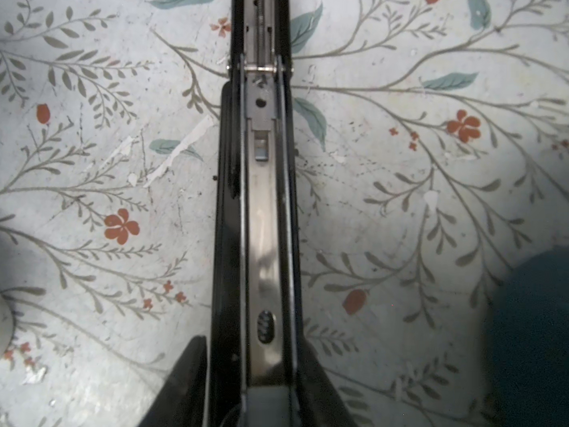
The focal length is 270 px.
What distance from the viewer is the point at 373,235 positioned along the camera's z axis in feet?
0.410

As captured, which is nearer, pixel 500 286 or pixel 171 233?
pixel 171 233

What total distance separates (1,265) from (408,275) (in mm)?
170

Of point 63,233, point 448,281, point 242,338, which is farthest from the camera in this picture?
point 448,281

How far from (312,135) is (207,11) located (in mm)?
80

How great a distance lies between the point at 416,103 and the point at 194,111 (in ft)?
0.349

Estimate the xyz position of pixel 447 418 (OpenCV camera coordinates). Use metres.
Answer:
(0.062, 0.074, 0.119)

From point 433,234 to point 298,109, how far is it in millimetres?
80

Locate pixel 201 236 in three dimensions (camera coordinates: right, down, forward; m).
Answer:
(-0.036, 0.009, 0.112)

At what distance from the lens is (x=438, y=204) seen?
132mm

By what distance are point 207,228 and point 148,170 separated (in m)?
0.036

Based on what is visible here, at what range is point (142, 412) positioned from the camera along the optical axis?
10.0 cm

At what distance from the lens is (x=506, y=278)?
13.1cm

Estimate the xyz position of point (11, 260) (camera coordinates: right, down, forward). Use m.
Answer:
(-0.113, 0.018, 0.098)

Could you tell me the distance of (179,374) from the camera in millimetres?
73

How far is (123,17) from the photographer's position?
4.71 inches

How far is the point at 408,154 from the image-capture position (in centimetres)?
13.3

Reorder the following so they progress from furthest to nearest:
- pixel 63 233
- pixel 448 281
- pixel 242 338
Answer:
pixel 448 281, pixel 63 233, pixel 242 338

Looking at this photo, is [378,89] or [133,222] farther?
[378,89]

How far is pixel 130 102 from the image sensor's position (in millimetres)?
115

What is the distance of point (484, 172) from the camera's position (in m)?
0.138

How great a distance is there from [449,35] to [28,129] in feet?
0.688

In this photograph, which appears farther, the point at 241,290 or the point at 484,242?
the point at 484,242
